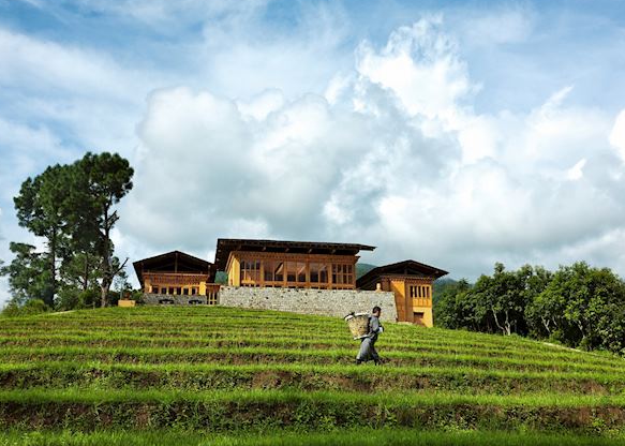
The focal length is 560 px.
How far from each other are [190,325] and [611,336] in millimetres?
31572

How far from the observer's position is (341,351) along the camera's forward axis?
19.6 metres

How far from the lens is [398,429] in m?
10.2

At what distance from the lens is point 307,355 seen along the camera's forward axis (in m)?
18.4

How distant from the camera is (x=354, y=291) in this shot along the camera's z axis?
44720mm

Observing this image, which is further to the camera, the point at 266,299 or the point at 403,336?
the point at 266,299

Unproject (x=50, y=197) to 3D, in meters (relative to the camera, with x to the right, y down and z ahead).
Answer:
(-25.15, -2.39, 54.51)

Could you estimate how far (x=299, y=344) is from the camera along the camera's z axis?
838 inches

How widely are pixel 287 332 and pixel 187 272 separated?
2677 cm

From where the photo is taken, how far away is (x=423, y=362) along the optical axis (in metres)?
19.3

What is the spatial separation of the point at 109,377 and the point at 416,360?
1024 cm

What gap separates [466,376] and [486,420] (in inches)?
193

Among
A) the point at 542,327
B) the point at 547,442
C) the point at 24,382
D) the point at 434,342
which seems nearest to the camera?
the point at 547,442

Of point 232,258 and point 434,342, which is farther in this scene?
point 232,258

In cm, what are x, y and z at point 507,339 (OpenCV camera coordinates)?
(1135, 678, 3264)

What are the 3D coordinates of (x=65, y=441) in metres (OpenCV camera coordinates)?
(-3.54, 3.14, 8.08)

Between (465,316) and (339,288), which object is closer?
(339,288)

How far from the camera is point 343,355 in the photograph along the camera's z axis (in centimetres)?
1873

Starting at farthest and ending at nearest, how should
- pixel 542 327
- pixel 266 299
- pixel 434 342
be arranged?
pixel 542 327 → pixel 266 299 → pixel 434 342

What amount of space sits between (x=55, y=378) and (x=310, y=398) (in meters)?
6.92

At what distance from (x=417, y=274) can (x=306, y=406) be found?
39009mm

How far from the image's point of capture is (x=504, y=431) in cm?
1046

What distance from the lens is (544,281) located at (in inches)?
2134
